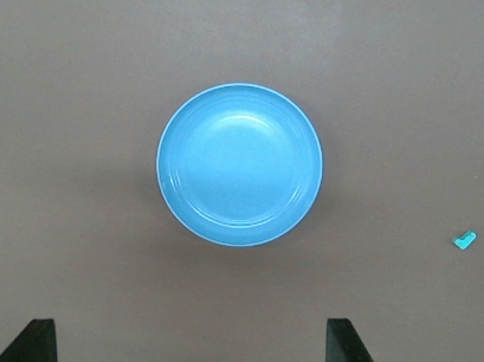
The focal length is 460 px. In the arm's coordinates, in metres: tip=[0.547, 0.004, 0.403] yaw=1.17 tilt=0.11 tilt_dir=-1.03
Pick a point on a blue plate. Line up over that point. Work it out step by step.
Blue plate: pixel (239, 155)
Going straight down, the gripper lands at: (234, 148)
Error right in the picture ≈ 0.007 m
Error up in the picture ≈ -0.008 m
Picture right, in the arm's axes = (cos(yaw), sin(yaw)) = (cos(1.17), sin(1.17)) = (0.390, 0.921)
Picture up, in the arm's axes = (-sin(yaw), cos(yaw)) = (-0.921, 0.390)
Move = error right * picture right + error up * picture up = 0.007 * (0.390, 0.921) + (-0.008) * (-0.921, 0.390) = (0.010, 0.003) m
New position = tip + move = (0.547, 0.004) + (0.010, 0.003) = (0.557, 0.007) m
Distance to move = sqrt(0.010^2 + 0.003^2) = 0.010 m
Lined up before moving (within 0.02 m)? 0.010 < 0.02, so yes
